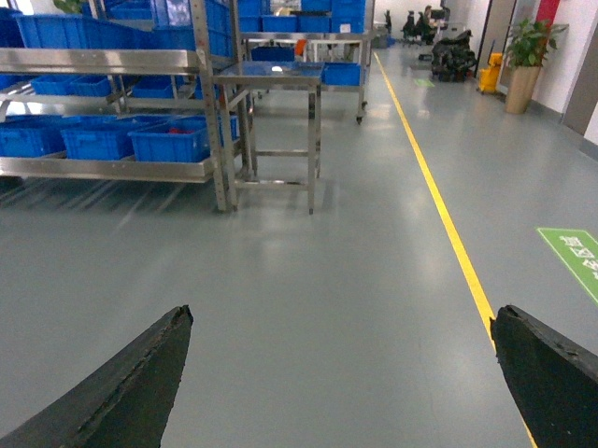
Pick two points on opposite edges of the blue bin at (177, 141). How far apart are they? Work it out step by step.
Real size ≈ 38.5 cm
Edges: (135, 148), (208, 137)
Size in the image = √((208 − 135)² + (148 − 137)²) = 74 px
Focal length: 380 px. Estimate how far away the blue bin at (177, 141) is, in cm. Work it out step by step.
Distance = focal length × real size ÷ size in the image = 380 × 38.5 ÷ 74 = 197.7 cm
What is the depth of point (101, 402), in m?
0.07
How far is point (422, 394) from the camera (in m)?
1.22
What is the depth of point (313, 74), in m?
1.98
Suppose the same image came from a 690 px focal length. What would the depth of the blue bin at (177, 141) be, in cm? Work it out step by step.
Distance = focal length × real size ÷ size in the image = 690 × 38.5 ÷ 74 = 359.0 cm
